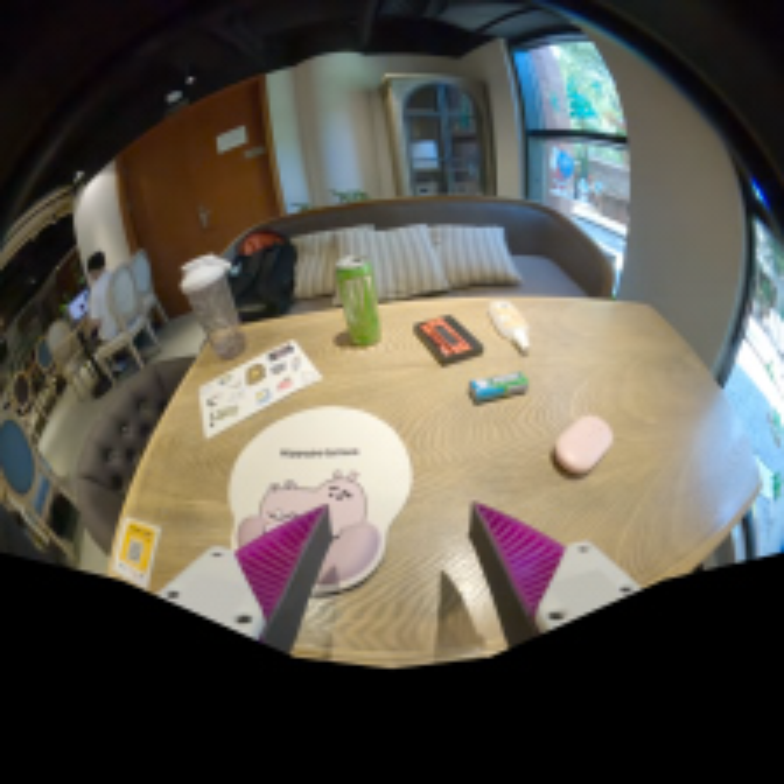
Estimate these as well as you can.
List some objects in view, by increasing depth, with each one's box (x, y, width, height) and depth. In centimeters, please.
pink oval case: [553, 416, 59, 56]; 31.0 cm
white cartoon placemat: [228, 406, 185, 189]; 35.5 cm
green blue small packet: [469, 371, 59, 31]; 39.9 cm
clear plastic cup: [182, 256, 63, 104]; 44.2 cm
green drink can: [336, 256, 46, 90]; 45.1 cm
striped pillow: [430, 224, 92, 63]; 116.6 cm
striped pillow: [336, 224, 112, 77]; 118.2 cm
black backpack: [228, 231, 70, 91]; 122.3 cm
striped pillow: [290, 224, 84, 77]; 133.8 cm

